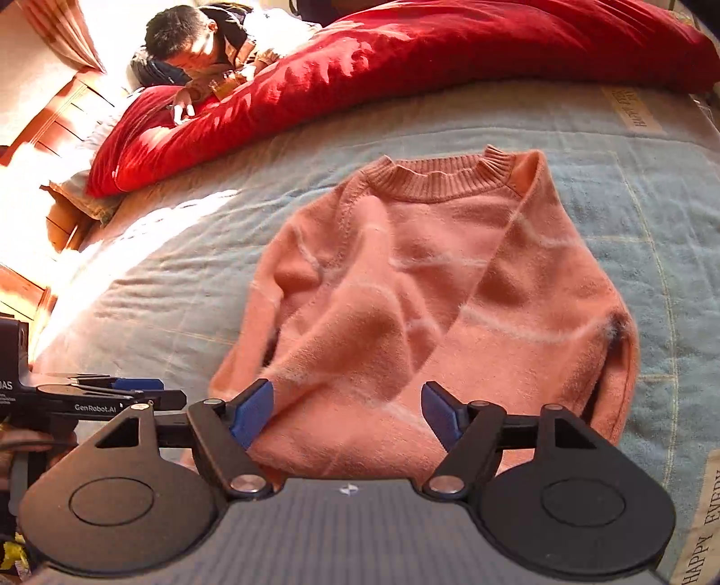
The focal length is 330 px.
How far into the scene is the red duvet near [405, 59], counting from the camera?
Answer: 45.2 centimetres
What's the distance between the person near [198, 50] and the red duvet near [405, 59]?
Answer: 62.8 centimetres
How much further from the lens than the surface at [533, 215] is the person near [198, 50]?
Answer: 36.4 centimetres
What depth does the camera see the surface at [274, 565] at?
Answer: 3.7 centimetres
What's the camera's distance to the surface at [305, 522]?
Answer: 4.6 centimetres
